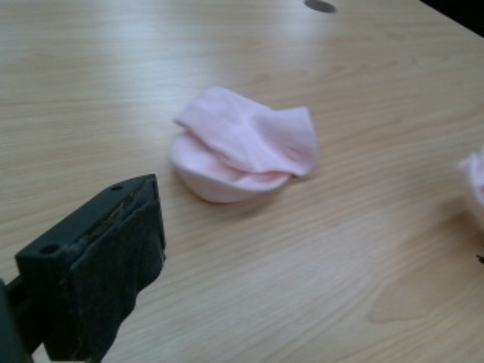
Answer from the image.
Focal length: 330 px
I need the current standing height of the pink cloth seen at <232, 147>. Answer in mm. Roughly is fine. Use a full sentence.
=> In this pose, the height of the pink cloth seen at <232, 147> is 28 millimeters.
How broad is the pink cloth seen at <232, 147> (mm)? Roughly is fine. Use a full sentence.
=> From the image, the width of the pink cloth seen at <232, 147> is estimated at 91 millimeters.
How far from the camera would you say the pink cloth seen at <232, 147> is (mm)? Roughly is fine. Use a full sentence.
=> The pink cloth seen at <232, 147> lies at roughly 208 millimeters from the camera.
